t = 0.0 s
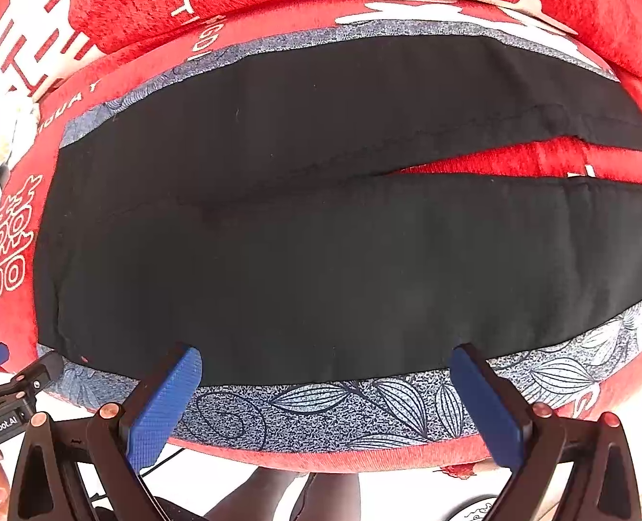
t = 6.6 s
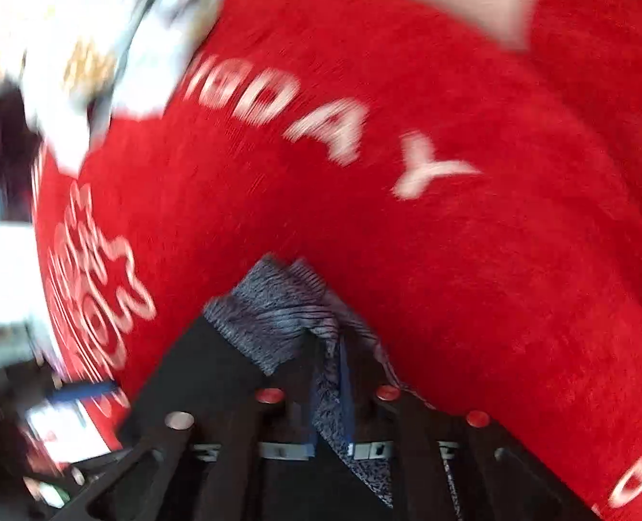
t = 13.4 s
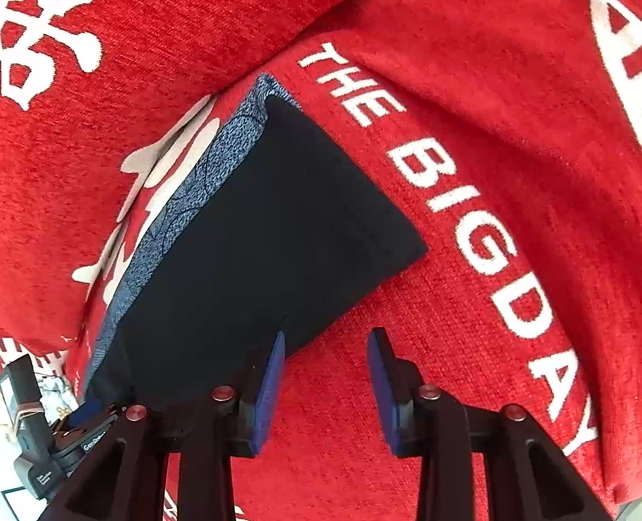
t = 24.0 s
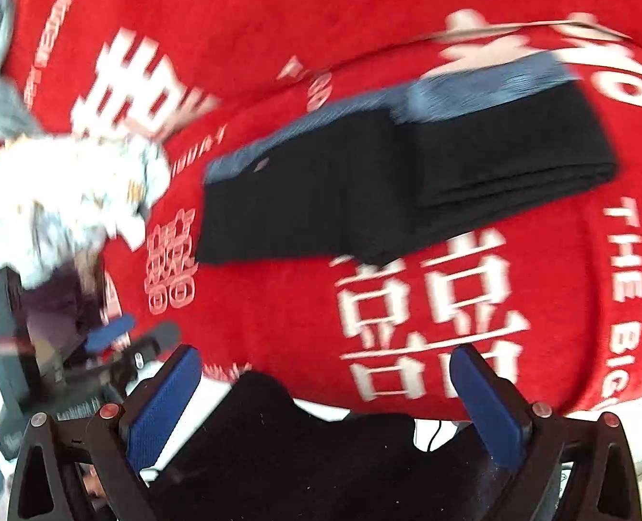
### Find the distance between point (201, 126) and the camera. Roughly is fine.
About 50 cm.

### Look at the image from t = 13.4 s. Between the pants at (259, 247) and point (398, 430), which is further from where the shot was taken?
The pants at (259, 247).

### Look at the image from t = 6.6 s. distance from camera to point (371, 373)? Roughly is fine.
About 8 cm.

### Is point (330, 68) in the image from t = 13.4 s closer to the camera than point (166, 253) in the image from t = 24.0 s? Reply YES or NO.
YES.

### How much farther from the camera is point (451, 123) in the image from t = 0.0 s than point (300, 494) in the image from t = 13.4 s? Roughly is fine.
4 cm.

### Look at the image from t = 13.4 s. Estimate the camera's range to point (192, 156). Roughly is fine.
About 22 cm.

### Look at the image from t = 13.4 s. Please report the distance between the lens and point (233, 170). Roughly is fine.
About 17 cm.

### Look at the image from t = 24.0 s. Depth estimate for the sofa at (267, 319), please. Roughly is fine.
About 40 cm.

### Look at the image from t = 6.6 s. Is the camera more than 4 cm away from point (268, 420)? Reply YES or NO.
YES.

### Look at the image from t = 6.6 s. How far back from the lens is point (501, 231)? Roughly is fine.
About 8 cm.

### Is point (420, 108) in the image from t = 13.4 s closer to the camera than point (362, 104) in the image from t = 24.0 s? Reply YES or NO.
YES.

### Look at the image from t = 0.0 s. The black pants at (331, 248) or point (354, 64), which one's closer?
The black pants at (331, 248).

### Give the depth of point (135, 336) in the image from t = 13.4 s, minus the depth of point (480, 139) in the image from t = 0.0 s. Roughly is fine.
4 cm.

